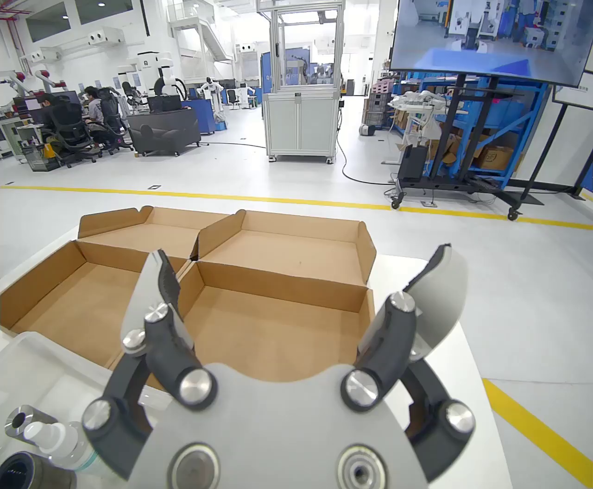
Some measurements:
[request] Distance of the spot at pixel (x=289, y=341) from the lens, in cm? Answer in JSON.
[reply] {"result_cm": 36.4}
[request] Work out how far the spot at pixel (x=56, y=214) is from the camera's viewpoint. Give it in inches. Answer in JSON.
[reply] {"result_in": 78.3}
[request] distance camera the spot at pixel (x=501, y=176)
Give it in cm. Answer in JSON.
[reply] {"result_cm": 207.5}
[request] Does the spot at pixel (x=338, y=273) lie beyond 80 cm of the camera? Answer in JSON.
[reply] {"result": false}
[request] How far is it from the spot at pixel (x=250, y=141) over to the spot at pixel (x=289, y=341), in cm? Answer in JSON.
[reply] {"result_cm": 395.6}
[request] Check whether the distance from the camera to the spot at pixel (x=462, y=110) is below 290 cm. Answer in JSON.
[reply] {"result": true}
